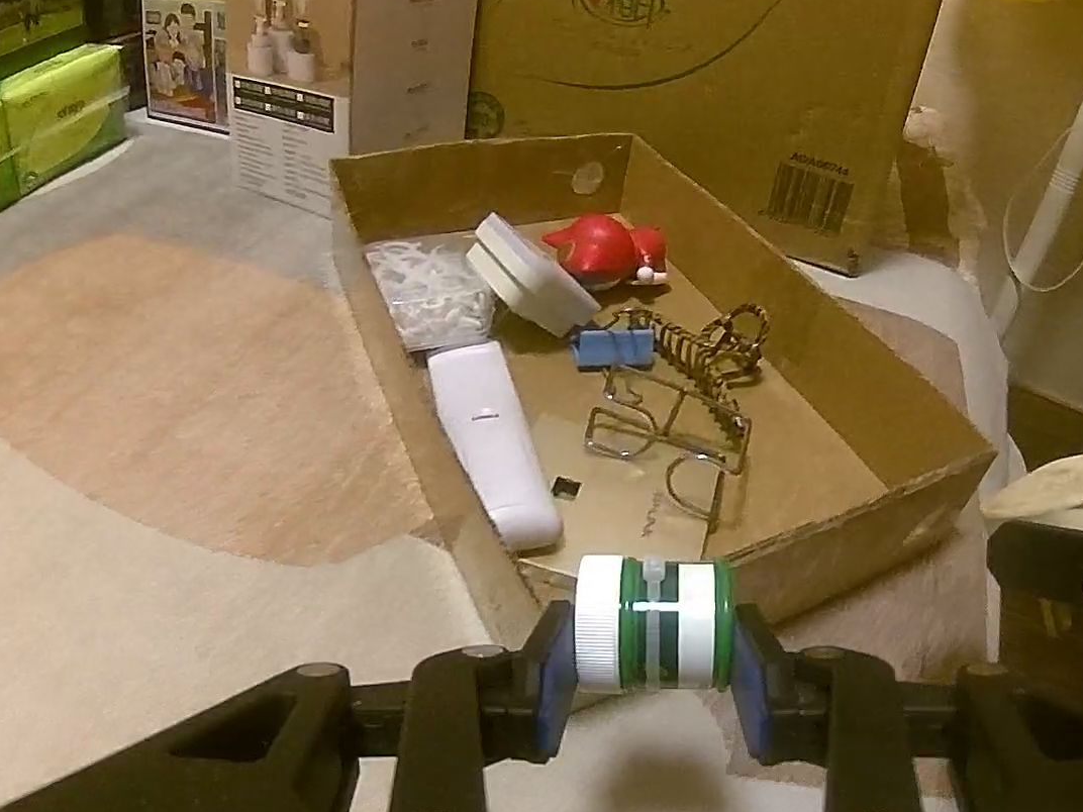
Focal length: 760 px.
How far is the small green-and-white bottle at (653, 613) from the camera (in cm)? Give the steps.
True span ≈ 2.6 cm
Edge pixels: (650, 689), (656, 559)
Apparent span = √((656 - 650)² + (689 - 559)²) = 130 px
Distance from the camera = focal length × true span / apparent span = 760 × 2.6 / 130 = 15.2 cm
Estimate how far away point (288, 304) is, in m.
0.390
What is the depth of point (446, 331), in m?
0.363
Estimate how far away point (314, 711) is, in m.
0.081
